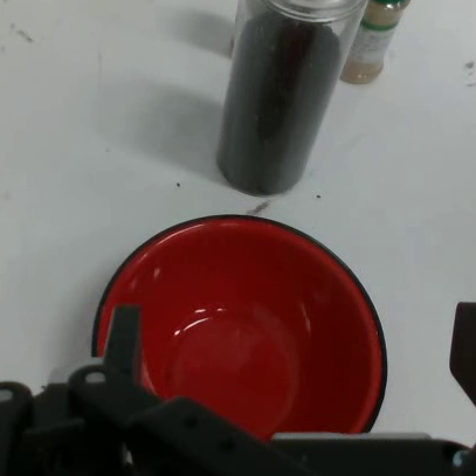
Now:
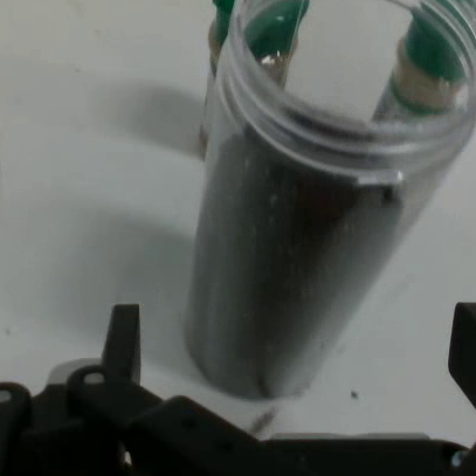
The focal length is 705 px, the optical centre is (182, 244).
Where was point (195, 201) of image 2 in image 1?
[225, 84]
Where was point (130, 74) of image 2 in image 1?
[185, 3]
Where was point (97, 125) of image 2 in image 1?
[163, 35]
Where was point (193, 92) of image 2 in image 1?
[227, 16]
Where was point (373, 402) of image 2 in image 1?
[328, 201]
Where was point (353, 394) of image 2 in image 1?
[318, 196]
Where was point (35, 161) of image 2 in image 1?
[122, 55]
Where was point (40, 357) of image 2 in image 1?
[126, 166]
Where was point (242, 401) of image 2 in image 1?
[248, 197]
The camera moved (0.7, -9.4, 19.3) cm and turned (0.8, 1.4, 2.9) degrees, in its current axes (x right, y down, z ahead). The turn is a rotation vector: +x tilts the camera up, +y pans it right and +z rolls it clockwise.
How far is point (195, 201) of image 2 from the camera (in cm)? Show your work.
In image 1: (225, 84)
Lens distortion: small
Without the rotation = (225, 84) rotated by (-0.8, -1.4, -2.9) degrees = (200, 93)
Shift in y = 93 - 201 = -108 px
Pixels from centre = 93 - 244 = -151 px
Depth = (focal length · move down - pixels from centre · move ahead) / shift = (705 · (-9.4) - (-151) · 19.3) / (-108) = (-6627 - (-2914.3)) / (-108) = -3712.7 / (-108) = 34.4 cm
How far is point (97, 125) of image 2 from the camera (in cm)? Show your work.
In image 1: (163, 35)
Lens distortion: small
Without the rotation = (163, 35) rotated by (-0.8, -1.4, -2.9) degrees = (136, 47)
Shift in y = 47 - 125 = -78 px
Pixels from centre = 47 - 244 = -197 px
Depth = (focal length · move down - pixels from centre · move ahead) / shift = (705 · (-9.4) - (-197) · 19.3) / (-78) = (-6627 - (-3802.1)) / (-78) = -2824.9 / (-78) = 36.2 cm
